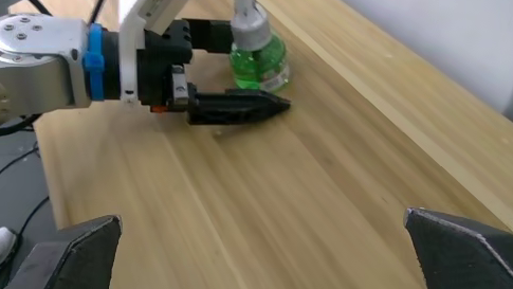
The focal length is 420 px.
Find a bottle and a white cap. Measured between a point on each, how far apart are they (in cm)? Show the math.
Bottle: pixel (258, 61), depth ~ 32.0 cm
White cap: pixel (252, 30), depth ~ 30.5 cm
Gap across the image ~ 2.0 cm
Depth gap = 32.0 - 30.5 = 1.5 cm
Distance = sqrt(gap across the image**2 + depth gap**2) = sqrt(2.0**2 + 1.5**2) = 2.5 cm
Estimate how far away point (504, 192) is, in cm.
23.5
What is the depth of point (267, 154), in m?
0.295
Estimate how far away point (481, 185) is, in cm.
24.0
